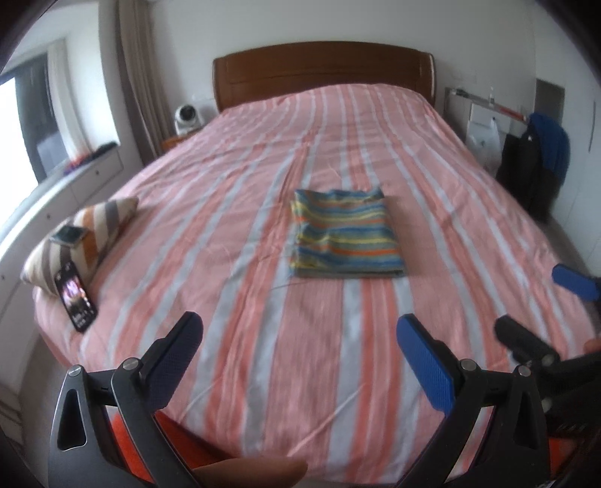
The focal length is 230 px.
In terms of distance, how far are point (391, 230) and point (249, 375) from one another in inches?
13.28

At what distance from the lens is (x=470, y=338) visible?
0.250 meters

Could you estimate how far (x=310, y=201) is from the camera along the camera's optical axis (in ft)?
1.635

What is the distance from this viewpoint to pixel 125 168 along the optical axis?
1.690 meters

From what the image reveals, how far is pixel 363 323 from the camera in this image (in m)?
0.296

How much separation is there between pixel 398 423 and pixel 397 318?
0.475 ft

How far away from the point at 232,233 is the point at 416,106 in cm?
151.0

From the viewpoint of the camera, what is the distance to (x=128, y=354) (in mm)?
265

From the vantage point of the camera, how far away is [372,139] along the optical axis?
89.3cm

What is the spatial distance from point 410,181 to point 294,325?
534 mm

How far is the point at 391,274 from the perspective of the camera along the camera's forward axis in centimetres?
35.2

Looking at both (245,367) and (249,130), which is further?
(249,130)

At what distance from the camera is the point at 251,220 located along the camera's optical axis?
19.23 inches

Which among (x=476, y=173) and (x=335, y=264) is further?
(x=476, y=173)

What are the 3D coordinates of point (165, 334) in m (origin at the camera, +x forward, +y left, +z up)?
(0.298, 0.205, -0.129)

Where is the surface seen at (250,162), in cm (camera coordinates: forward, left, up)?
(74.7, 16.7, 29.9)

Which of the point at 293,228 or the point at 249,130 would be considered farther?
the point at 249,130

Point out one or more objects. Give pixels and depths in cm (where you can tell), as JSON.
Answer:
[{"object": "bed", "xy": [233, 210], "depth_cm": 52.4}, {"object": "small striped garment", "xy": [346, 235], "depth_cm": 41.3}, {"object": "wooden headboard", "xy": [323, 71], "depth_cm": 139.8}, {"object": "striped cushion", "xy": [91, 247]}, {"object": "phone", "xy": [75, 297]}]
